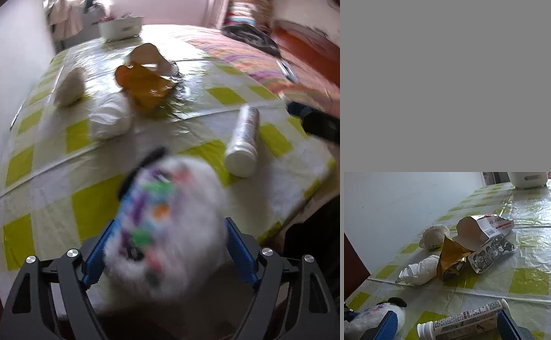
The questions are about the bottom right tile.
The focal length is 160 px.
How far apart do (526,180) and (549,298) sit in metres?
0.681

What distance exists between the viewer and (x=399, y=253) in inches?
18.60

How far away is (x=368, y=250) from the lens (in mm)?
619

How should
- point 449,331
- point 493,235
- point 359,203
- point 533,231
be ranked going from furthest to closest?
point 359,203
point 533,231
point 493,235
point 449,331

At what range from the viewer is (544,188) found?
0.616m

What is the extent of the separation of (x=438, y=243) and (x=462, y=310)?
0.220m

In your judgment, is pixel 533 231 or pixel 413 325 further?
pixel 533 231

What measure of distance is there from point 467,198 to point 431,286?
26.56 inches

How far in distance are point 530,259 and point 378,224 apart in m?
0.622

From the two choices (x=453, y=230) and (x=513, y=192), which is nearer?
(x=453, y=230)

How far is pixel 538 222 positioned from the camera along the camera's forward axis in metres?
0.347

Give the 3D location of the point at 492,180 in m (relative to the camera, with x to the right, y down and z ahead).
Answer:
(0.561, -0.973, 1.806)

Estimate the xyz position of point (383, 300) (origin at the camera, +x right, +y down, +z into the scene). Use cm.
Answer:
(-12.6, 8.6, 28.9)

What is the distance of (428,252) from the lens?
0.401m

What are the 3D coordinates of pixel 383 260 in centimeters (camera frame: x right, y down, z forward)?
(-28.6, 1.5, 68.1)

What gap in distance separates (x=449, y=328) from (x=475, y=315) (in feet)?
0.098

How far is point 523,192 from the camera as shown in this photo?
25.27 inches

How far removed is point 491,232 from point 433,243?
0.156 m

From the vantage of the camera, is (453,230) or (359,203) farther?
(359,203)

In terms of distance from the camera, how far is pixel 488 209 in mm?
552

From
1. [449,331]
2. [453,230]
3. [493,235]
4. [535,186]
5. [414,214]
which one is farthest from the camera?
[414,214]

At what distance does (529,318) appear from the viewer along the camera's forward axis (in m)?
0.156

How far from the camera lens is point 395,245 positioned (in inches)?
28.71
